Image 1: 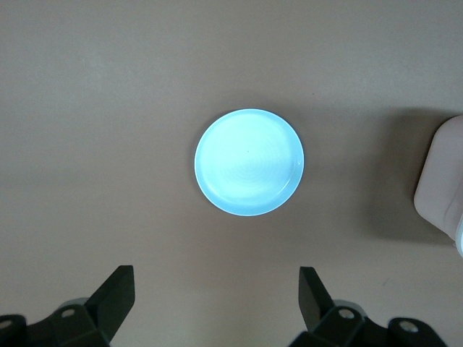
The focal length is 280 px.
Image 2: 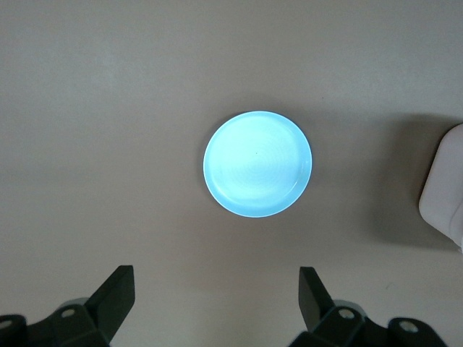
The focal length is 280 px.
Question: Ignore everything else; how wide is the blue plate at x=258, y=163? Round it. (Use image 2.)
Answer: About 7 in

